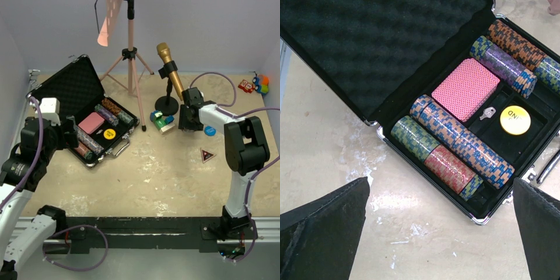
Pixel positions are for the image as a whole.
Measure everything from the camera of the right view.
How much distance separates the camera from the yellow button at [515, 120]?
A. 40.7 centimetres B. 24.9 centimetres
A

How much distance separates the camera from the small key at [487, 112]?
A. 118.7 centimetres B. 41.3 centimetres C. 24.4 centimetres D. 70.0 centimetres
B

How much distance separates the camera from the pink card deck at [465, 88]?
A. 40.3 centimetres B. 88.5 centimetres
A

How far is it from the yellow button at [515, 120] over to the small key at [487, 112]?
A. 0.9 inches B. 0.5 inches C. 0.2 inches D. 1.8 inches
D

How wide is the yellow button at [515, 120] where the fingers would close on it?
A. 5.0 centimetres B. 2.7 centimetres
A

